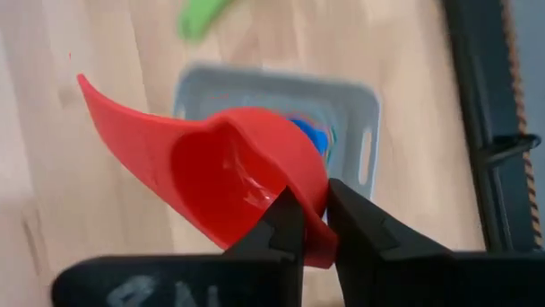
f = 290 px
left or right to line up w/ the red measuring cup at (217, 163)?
left
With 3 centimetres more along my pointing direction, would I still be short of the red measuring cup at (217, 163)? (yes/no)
No
